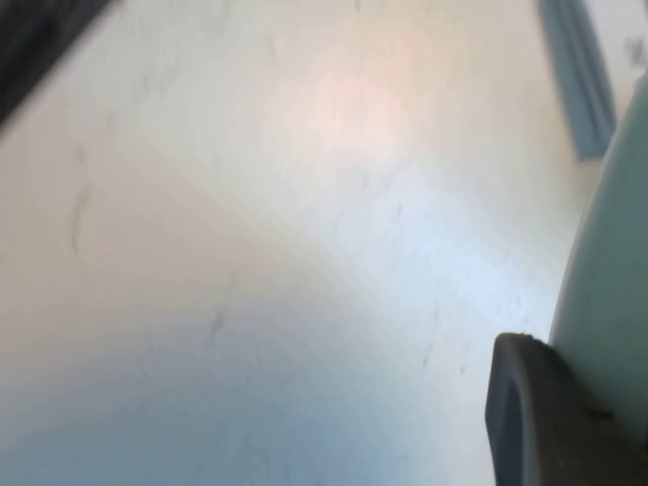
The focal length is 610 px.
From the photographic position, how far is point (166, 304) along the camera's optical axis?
25.2 cm

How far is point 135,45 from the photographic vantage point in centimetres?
26.3

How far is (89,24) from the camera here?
256mm

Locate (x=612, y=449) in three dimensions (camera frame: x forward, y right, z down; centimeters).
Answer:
(7.4, 3.4, 2.4)

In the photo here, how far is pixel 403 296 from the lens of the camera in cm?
29.8

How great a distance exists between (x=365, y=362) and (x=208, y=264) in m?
0.085

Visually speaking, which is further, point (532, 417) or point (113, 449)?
point (113, 449)

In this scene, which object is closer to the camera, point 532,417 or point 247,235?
point 532,417

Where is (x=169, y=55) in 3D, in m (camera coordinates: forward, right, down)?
(0.269, -0.068, -0.084)

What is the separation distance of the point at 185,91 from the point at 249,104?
2.9 cm

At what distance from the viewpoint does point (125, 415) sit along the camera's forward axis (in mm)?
242

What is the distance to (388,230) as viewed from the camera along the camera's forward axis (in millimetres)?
301

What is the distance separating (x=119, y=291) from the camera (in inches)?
9.73

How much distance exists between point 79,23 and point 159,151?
0.060 metres

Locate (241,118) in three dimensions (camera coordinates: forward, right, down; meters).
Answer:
(0.277, -0.038, -0.059)

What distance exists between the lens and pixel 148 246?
25.4cm

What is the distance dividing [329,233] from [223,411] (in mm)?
93

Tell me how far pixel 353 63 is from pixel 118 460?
8.16 inches

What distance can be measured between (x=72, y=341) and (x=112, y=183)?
0.214 feet

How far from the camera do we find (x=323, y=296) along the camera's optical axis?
0.924 feet

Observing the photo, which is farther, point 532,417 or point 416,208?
point 416,208
